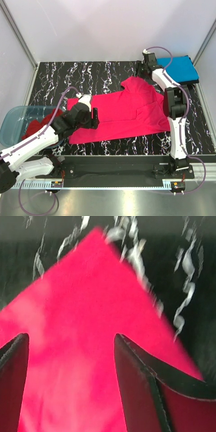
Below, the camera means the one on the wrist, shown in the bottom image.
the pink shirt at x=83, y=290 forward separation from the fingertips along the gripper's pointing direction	5.3 cm
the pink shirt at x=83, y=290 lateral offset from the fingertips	Right by 1.0 cm
